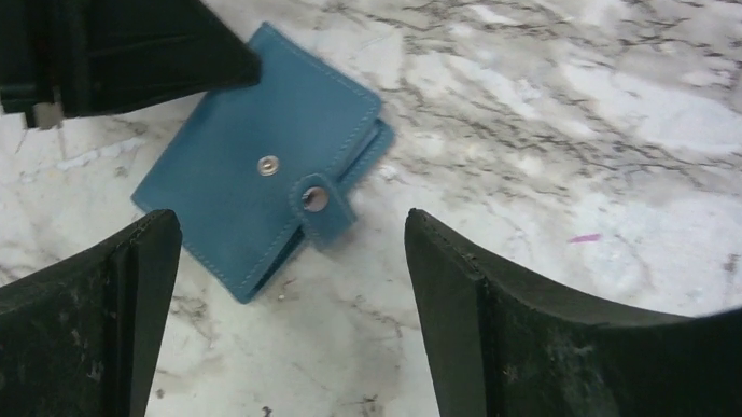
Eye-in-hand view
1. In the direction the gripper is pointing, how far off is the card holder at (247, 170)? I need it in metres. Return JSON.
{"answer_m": 0.048}
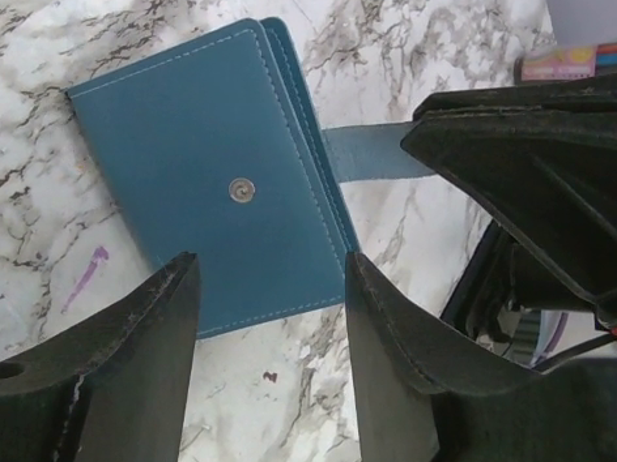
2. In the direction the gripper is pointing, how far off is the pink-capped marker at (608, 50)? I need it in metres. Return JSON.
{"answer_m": 0.305}
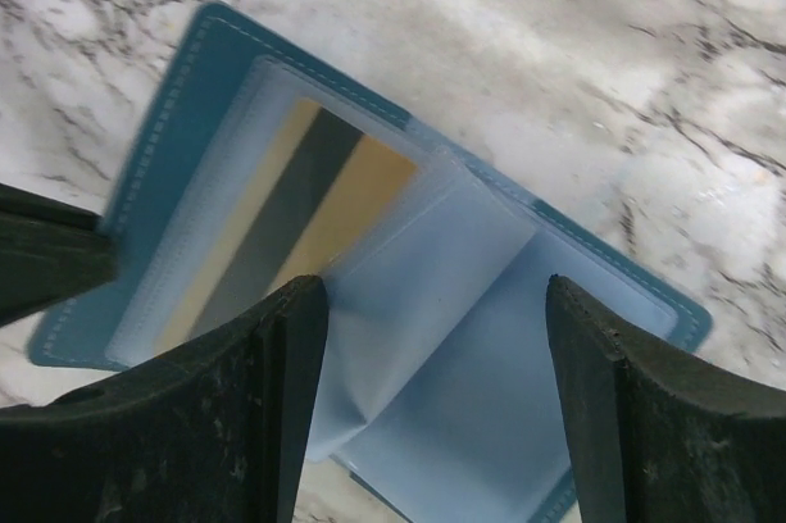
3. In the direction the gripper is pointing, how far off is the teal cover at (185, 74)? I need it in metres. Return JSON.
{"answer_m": 0.024}
